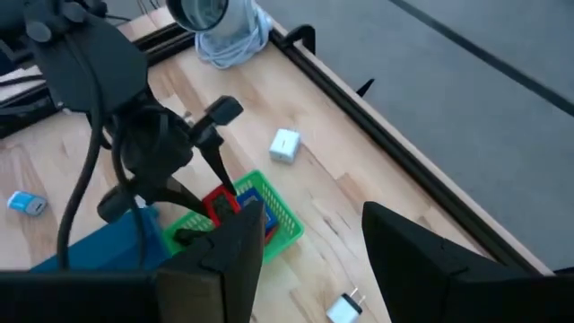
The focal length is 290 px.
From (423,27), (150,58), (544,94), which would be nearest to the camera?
(150,58)

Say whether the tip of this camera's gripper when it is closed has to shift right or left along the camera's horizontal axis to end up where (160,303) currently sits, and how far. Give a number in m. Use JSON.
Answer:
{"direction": "left", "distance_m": 0.027}

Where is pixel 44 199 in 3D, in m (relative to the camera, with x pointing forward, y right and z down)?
(0.467, -0.394, 0.058)

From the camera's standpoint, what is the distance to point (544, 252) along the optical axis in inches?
47.92

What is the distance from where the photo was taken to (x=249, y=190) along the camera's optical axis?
16.45 inches

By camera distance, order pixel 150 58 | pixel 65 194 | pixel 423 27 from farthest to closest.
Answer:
pixel 423 27
pixel 150 58
pixel 65 194

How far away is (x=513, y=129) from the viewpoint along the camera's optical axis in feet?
4.983

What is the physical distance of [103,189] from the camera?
0.475 metres

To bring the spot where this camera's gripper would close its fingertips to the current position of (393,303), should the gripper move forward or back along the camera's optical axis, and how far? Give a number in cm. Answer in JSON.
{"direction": "back", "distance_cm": 2.7}

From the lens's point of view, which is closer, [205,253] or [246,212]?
[205,253]

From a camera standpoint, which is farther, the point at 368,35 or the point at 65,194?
the point at 368,35

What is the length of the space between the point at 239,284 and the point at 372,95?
5.712ft

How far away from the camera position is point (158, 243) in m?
0.421

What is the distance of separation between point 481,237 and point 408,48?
1.763 meters

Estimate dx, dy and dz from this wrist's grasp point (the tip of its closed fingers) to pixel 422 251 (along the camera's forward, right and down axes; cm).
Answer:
(-4.2, 2.1, 0.2)

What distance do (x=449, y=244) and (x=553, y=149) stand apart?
6.190 feet

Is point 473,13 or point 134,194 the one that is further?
point 473,13

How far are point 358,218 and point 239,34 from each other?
0.404 metres

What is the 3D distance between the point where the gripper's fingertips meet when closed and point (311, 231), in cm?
32.3

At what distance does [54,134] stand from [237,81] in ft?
1.162

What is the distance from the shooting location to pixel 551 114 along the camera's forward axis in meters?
1.548

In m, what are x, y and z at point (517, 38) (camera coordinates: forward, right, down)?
(1.842, 1.459, -0.799)

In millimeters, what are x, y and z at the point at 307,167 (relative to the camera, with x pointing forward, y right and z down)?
(472, 31, 6)

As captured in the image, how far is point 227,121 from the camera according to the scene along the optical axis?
1.022 ft

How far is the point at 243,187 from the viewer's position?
1.350 ft

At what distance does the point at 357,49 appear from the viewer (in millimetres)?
1878

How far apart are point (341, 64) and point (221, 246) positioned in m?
1.899
